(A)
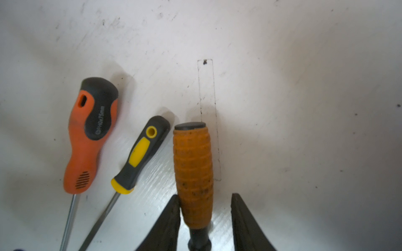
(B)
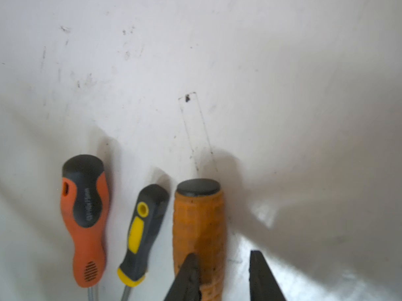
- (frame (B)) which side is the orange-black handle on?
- left
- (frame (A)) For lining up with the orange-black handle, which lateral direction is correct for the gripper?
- left
